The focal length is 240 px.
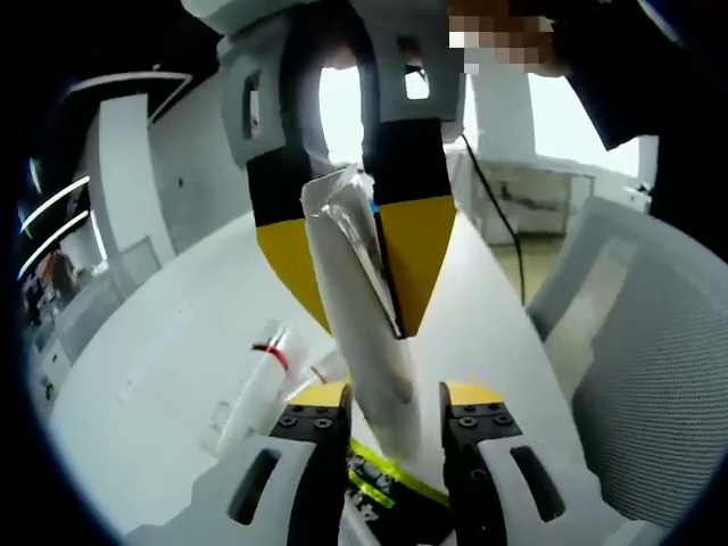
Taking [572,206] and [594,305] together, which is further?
[572,206]

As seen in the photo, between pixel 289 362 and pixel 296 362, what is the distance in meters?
0.01

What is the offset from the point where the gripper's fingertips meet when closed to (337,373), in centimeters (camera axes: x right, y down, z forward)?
(-4.2, 3.1, 7.5)

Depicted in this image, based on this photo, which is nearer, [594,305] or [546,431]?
[546,431]

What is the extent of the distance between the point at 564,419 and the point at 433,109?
0.761ft

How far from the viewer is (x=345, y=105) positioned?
68.18 inches

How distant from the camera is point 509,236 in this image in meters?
1.92

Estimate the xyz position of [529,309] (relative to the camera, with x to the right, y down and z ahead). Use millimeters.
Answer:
(176, 36, 263)

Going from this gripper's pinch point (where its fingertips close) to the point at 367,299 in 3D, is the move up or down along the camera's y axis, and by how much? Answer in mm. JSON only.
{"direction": "up", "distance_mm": 45}

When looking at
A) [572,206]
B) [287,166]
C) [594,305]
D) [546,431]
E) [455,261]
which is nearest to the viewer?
[287,166]

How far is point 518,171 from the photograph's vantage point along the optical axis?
1.64m

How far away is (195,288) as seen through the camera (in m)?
0.45

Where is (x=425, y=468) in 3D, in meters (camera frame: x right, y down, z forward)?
(0.028, 0.137, 0.137)

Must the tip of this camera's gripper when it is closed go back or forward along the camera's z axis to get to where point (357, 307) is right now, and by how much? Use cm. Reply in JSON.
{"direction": "back", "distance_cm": 5.7}

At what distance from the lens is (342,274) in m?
0.06

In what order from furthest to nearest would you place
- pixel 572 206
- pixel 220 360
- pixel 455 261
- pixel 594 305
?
pixel 572 206, pixel 455 261, pixel 220 360, pixel 594 305

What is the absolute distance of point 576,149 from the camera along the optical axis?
1.49 metres

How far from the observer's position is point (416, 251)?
6.7 cm

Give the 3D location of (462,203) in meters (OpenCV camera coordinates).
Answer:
(0.635, -0.664, 1.927)

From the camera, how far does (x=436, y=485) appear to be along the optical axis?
4.84 inches

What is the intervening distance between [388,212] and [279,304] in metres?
0.34

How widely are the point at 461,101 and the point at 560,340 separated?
0.28 m

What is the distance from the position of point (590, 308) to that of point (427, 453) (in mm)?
226

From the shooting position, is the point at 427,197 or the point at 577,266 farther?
the point at 577,266

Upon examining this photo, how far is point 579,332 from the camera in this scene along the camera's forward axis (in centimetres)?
20.9

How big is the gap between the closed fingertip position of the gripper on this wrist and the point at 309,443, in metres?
0.07
